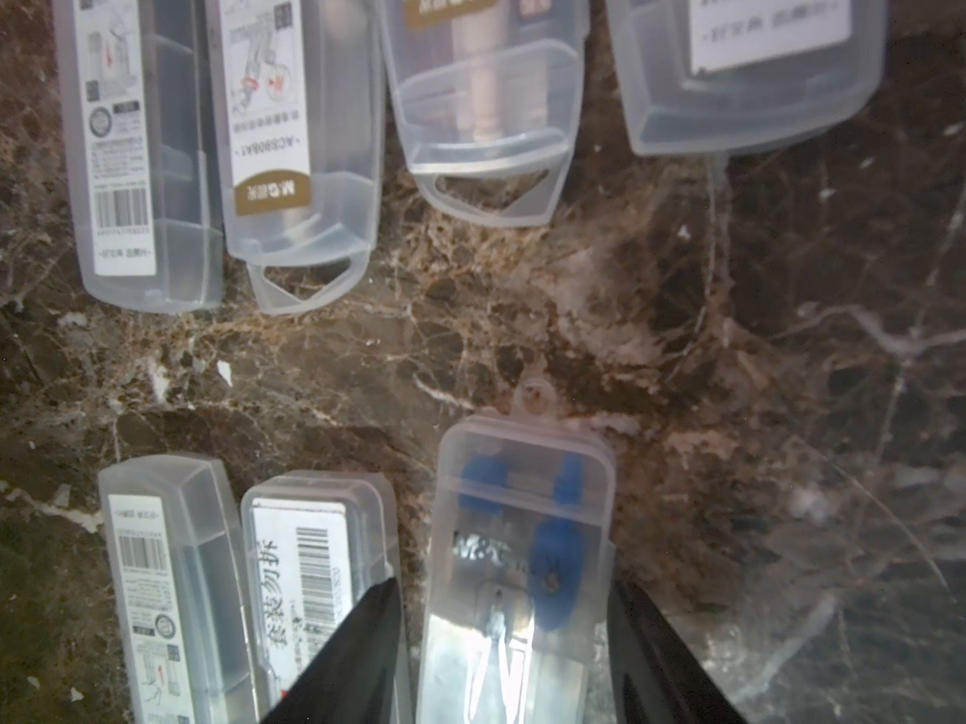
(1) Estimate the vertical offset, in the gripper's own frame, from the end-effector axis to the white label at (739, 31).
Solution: You'd move 10.6cm up.
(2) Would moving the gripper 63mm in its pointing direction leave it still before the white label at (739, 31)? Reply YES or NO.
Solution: NO
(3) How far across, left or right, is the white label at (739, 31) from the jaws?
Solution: Approximately 4.2cm to the right.
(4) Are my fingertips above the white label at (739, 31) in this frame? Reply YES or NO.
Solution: NO.
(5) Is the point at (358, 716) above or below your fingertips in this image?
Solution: In the image, the point at (358, 716) is below the fingertips.
